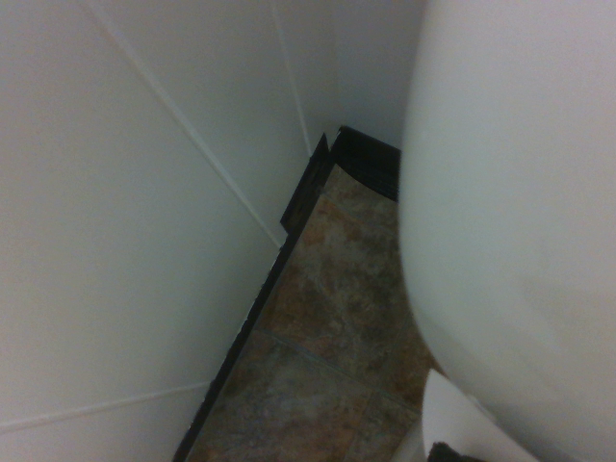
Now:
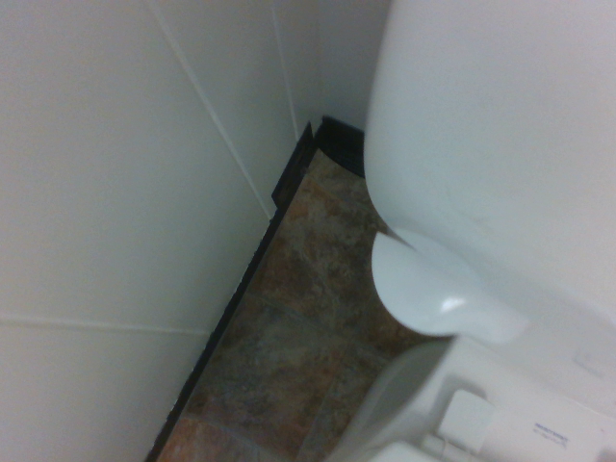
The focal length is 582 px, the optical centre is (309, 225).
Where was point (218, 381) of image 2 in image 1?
[222, 434]
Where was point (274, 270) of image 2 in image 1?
[286, 305]
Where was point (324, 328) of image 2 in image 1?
[344, 372]
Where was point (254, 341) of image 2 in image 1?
[263, 387]
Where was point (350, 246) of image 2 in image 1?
[373, 276]
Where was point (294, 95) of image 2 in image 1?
[303, 104]
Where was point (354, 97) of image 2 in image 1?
[377, 105]
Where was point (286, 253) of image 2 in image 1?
[299, 285]
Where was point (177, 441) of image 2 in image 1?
out of view
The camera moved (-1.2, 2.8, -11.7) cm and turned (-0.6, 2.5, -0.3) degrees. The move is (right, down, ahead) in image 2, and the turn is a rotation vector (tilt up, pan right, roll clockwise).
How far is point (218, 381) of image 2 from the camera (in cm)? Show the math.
Match in image 1: (222, 434)
Lens distortion: small
With the camera's turn undone = (222, 434) rotated by (0.6, -2.5, 0.3) degrees = (195, 428)
Parallax in y = 428 - 381 = 47 px
Pixels from centre = 428 - 225 = 203 px
Depth = (focal length · move down - pixels from centre · move ahead) / parallax = (582 · 2.8 - 203 · (-11.7)) / 47 = (1629.6 - (-2375.1)) / 47 = 4004.7 / 47 = 85.2 cm
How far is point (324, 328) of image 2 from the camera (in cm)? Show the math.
Match in image 1: (344, 372)
Lens distortion: small
With the camera's turn undone = (344, 372) rotated by (0.6, -2.5, 0.3) degrees = (318, 365)
Parallax in y = 365 - 328 = 37 px
Pixels from centre = 365 - 225 = 140 px
Depth = (focal length · move down - pixels from centre · move ahead) / parallax = (582 · 2.8 - 140 · (-11.7)) / 37 = (1629.6 - (-1638)) / 37 = 3267.6 / 37 = 88.3 cm
